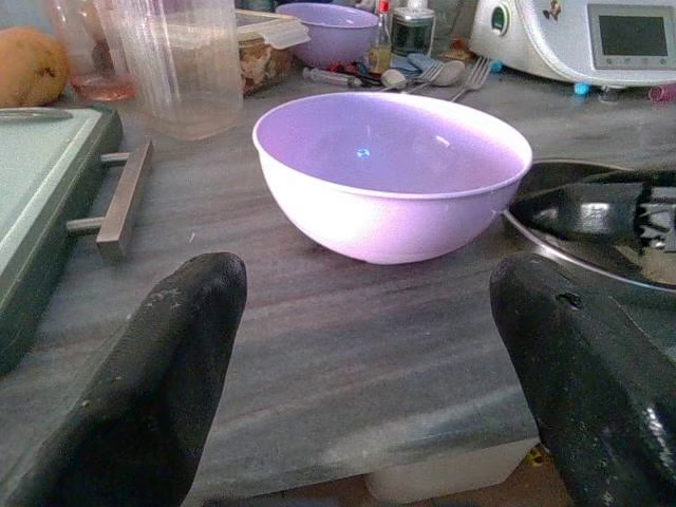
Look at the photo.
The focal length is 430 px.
Can you tell how far the spot at pixel <33, 138> is from the camera (m)? Answer in a sentence. -> Seen from the camera, the spot at pixel <33, 138> lies at a depth of 0.298 m.
Where in the image do you see a lilac bowl, and how far from the camera (in m)? -> <392, 169>, 0.274 m
quick q: the spot at pixel <48, 125> farther from cam than the spot at pixel <203, 406>? (yes/no) -> Yes.
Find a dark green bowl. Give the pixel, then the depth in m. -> I can't see the dark green bowl here.
